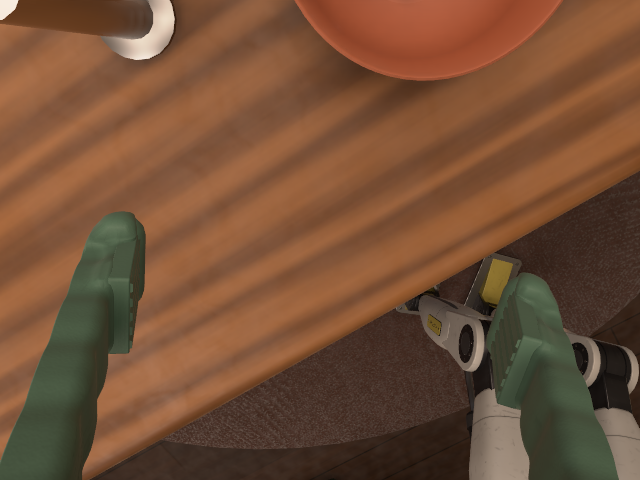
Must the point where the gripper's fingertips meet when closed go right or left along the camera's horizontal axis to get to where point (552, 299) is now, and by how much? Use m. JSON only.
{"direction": "right", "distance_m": 0.075}

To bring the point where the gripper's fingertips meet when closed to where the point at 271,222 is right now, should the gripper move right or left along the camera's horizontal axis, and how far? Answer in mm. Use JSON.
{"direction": "left", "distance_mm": 43}

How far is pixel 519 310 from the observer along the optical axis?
15.3cm

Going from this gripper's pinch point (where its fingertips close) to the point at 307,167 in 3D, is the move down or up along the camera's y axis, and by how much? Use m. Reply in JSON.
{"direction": "up", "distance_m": 0.075}

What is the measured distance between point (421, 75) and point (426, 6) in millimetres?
93

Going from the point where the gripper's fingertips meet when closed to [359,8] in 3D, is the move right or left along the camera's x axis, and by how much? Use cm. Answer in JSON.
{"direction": "right", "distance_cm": 2.7}

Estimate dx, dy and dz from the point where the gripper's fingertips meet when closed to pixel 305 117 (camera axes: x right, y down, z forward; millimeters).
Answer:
(-13, -113, 214)

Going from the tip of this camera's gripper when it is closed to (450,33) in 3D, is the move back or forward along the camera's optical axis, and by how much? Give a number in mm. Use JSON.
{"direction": "forward", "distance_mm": 168}

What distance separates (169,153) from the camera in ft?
1.311

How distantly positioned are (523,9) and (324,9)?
0.127 m

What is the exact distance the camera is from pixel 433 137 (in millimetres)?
397

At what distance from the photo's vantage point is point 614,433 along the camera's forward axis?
2.514 feet

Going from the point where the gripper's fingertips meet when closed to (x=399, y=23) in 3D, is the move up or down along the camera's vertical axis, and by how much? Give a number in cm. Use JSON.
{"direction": "up", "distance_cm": 17.1}

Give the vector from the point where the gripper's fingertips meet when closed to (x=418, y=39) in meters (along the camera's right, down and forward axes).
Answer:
(0.069, -0.158, 0.172)

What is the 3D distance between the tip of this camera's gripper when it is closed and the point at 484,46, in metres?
0.219

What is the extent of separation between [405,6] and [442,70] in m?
0.086

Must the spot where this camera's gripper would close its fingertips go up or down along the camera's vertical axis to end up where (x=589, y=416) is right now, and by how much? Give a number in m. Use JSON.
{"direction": "down", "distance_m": 0.026}

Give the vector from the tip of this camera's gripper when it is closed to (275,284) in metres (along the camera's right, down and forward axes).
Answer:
(-0.041, 0.025, 0.264)

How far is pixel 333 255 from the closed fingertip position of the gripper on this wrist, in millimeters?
255

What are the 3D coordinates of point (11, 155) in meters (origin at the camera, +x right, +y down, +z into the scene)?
(-0.252, -0.069, 0.399)
